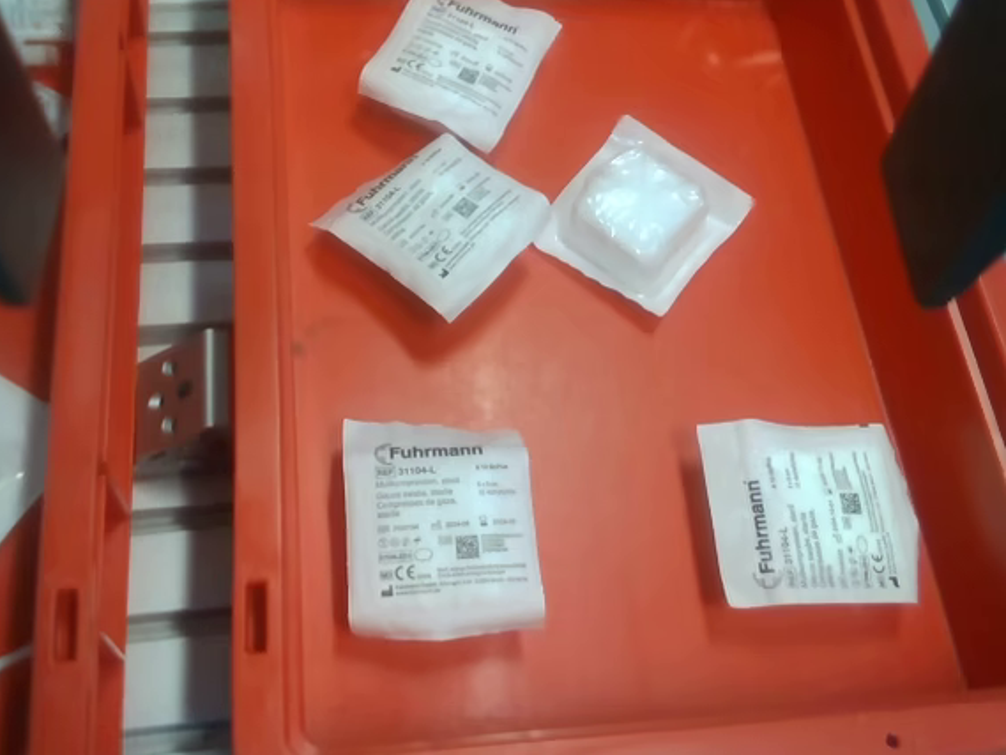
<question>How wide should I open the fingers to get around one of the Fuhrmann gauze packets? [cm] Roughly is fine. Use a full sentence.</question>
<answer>One of the Fuhrmann gauze packets has a width of 7 cm.</answer>
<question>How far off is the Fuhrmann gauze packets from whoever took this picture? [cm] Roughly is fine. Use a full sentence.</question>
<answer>The depth of the Fuhrmann gauze packets is 40 cm.</answer>
